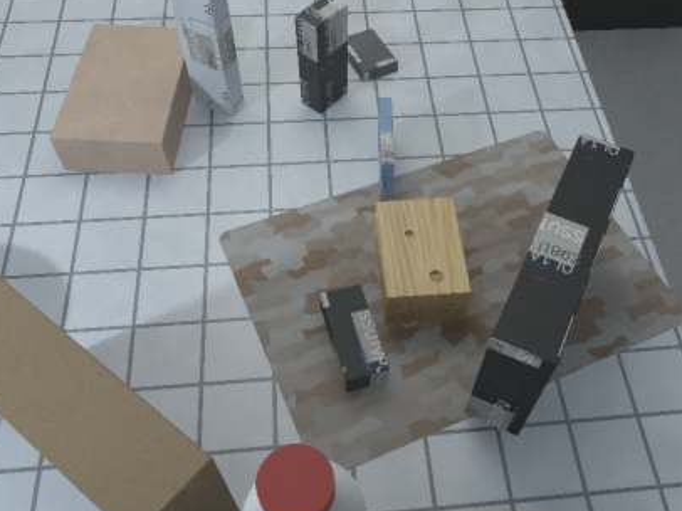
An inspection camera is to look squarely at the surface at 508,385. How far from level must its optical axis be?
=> Approximately 0 degrees.
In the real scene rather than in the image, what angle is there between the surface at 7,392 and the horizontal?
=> Approximately 0 degrees.
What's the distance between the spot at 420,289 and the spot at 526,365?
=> Approximately 11.4 cm.
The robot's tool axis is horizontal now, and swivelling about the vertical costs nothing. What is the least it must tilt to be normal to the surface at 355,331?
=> Approximately 90 degrees.
